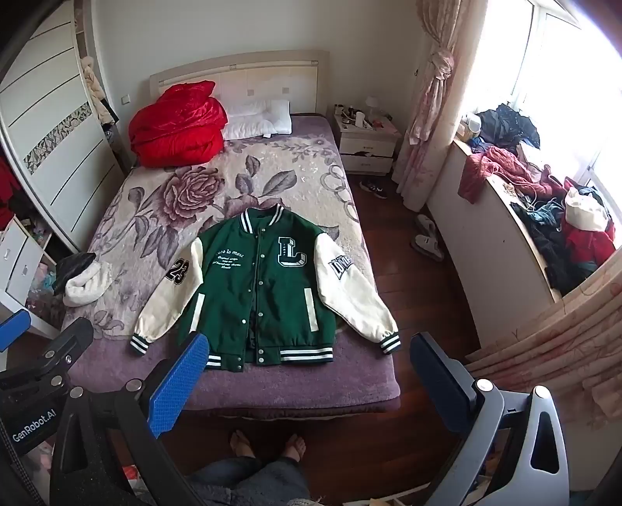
Let me know the depth of the point at (283, 455).
a. 32 inches
b. 21 inches
a
Roughly how much farther back than the point at (475, 294) is the point at (348, 88)?
a. 4 inches
b. 16 inches
c. 8 inches
b
Could you tell me how far apart the point at (475, 294) and the point at (486, 136) really are?
a. 43 inches
b. 22 inches
a
Say which is nearer to the lens: the point at (228, 325) or the point at (132, 189).
a. the point at (228, 325)
b. the point at (132, 189)
a
What's the depth of the point at (501, 374) in this frame?
a. 3 inches
b. 31 inches
c. 14 inches
d. 6 inches
b
Is the gap between the camera and the point at (486, 136) smaller than 90 inches?
a. Yes
b. No
a
Find the distance between the point at (228, 325) and the point at (501, 374).
a. 9 inches
b. 16 inches
c. 28 inches
d. 49 inches
d
How far are the point at (348, 88) and the point at (132, 189) from each other?
a. 72 inches
b. 35 inches
a
